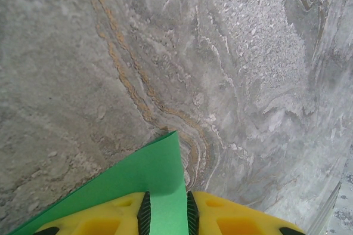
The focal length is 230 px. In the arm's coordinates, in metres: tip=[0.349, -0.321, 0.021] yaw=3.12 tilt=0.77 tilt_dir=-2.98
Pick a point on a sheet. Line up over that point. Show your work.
Sheet: at (150, 175)
Spot straight below the gripper: (157, 196)
Error right in the picture ≈ -0.003 m
Error up in the picture ≈ 0.012 m
Picture right, in the arm's axes = (cos(yaw), sin(yaw)) = (cos(3.12), sin(3.12)) = (-1.000, 0.022)
Picture up, in the arm's axes = (-sin(yaw), cos(yaw)) = (-0.022, -1.000)
Move = error right × picture right + error up × picture up = -0.003 × (-1.000, 0.022) + 0.012 × (-0.022, -1.000) = (0.003, -0.012) m
Goal = tip + move = (0.349, -0.321) + (0.003, -0.012) = (0.352, -0.333) m
Distance to move = √(0.003² + (-0.012)²) = 0.012 m
Already lined up (within 0.02 m)? 0.012 < 0.02, so yes
